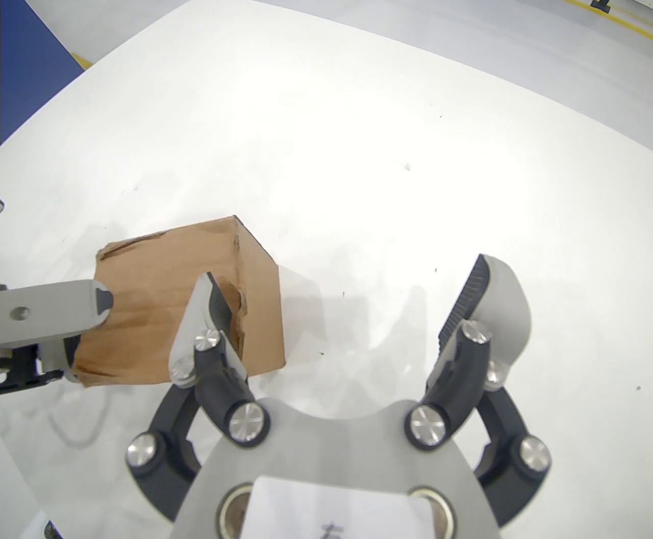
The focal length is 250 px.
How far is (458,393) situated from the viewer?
0.06 meters

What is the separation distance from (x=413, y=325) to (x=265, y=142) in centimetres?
23.6

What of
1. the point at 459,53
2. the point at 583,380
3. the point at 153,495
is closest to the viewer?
the point at 153,495

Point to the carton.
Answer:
(152, 300)

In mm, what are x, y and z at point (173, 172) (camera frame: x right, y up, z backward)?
(-173, 93, -253)

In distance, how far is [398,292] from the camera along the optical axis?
0.20 m

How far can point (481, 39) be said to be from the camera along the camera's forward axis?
57.13 inches

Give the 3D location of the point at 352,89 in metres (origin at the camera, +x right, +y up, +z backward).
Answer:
(0.022, 0.203, -0.288)

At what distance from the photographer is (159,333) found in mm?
129

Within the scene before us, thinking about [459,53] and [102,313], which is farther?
[459,53]

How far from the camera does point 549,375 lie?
170 millimetres

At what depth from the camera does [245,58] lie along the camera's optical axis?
12.71 inches

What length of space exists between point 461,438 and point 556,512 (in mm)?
76

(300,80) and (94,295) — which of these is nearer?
(94,295)

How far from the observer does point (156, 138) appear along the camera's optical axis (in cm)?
27.4

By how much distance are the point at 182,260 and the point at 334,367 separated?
12.4 centimetres

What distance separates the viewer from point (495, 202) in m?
0.22

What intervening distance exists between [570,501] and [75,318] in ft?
0.96
